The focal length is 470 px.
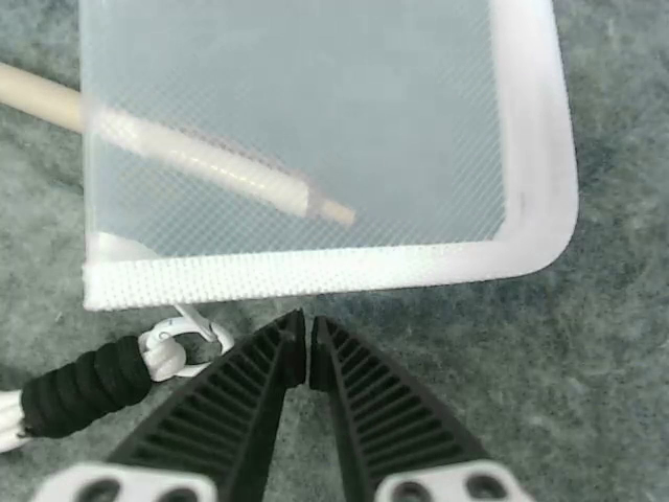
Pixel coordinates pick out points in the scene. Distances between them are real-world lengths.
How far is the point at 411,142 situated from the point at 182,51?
7.2 centimetres

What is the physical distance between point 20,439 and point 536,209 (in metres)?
0.155

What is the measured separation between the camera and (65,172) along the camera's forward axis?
0.458ft

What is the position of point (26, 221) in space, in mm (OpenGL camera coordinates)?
(-92, 9, -138)

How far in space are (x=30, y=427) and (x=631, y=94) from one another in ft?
0.646

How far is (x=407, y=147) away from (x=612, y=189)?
0.064 m

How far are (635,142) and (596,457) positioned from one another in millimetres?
95

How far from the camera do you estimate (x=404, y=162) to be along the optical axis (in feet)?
0.460

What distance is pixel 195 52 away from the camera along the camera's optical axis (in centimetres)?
13.9

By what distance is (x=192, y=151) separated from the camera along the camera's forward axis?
5.24 inches

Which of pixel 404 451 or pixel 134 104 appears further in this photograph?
pixel 134 104

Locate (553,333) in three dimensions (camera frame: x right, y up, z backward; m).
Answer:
(0.062, -0.024, -0.139)

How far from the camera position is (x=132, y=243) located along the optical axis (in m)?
0.127

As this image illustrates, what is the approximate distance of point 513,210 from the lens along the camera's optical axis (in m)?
0.138

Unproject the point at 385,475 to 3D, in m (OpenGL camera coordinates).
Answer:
(0.007, -0.038, -0.080)

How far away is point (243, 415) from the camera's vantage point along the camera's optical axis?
94 millimetres

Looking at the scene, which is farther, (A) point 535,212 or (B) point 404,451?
(A) point 535,212

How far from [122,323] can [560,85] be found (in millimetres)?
146

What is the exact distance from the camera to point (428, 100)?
0.142 metres

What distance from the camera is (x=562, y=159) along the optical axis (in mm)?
137
